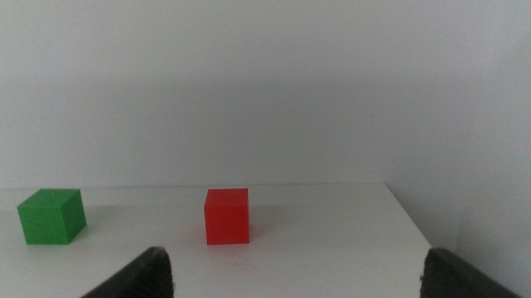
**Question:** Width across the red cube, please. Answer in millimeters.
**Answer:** I'd put it at 51 mm.

